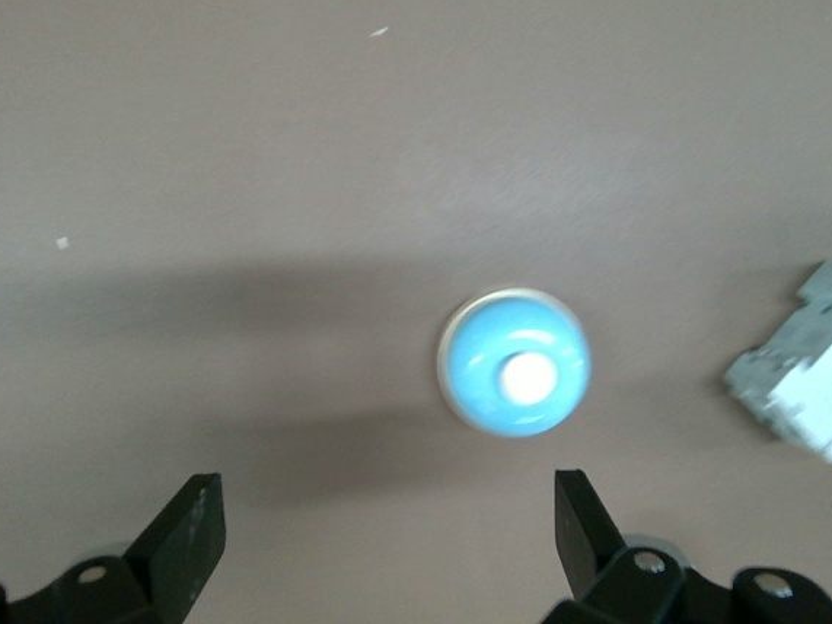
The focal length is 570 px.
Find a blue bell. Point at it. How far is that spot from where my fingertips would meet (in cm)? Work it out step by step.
Where the fingertips would meet: pixel (388, 481), depth ≈ 16.4 cm
Blue bell: pixel (515, 362), depth ≈ 21.3 cm
Forward = object depth - fingertip depth = 21.3 - 16.4 = 4.9 cm
Right of the fingertips ≈ 4.4 cm
Down from the fingertips ≈ -2.7 cm
Distance = √(forward² + right² + down²) = √(4.9² + 4.4² + (-2.7)²) = 7.1 cm
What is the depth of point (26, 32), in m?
0.237
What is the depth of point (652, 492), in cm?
25.7
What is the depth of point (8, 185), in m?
0.240
